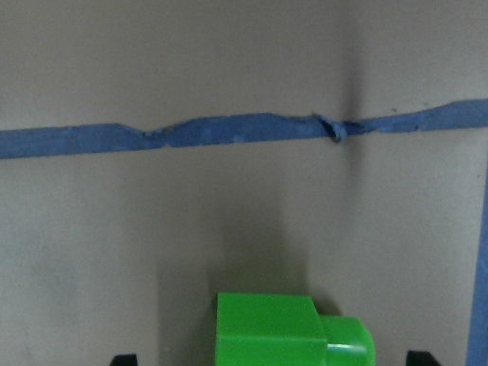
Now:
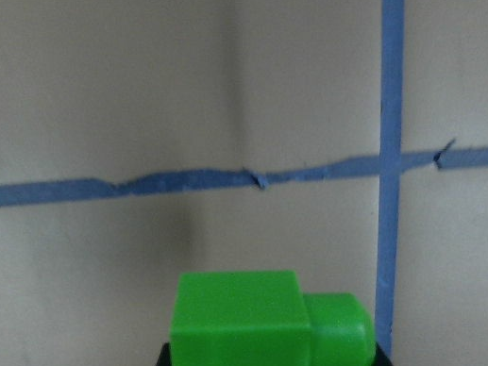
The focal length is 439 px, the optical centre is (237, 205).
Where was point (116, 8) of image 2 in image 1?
out of view
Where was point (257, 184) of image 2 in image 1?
[331, 135]
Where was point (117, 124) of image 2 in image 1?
[151, 50]
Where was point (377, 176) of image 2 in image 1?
[487, 128]
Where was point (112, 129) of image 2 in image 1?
[145, 56]
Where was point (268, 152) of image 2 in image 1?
[347, 91]
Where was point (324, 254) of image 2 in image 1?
[410, 230]
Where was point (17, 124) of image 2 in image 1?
[21, 46]
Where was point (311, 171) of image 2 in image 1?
[401, 119]
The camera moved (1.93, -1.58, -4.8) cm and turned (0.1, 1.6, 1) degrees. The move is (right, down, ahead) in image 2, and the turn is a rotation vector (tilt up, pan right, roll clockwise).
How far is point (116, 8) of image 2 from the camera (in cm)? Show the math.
Same point in image 1: out of view, so can't triangulate
Depth by eye ~ 18.0 cm
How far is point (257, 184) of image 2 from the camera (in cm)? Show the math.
Same point in image 1: (331, 135)
Lens distortion: small
With the camera's turn undone = (331, 135) rotated by (-0.1, -1.6, -1) degrees = (317, 135)
Parallax in x = 317 - 257 = 60 px
Pixels from centre = 317 - 237 = 80 px
Depth = (focal length * move right - pixels from centre * move ahead) / parallax = (439 * 1.93 - 80 * (-4.8)) / 60 = (847.27 - (-384)) / 60 = 1231.27 / 60 = 20.5 cm
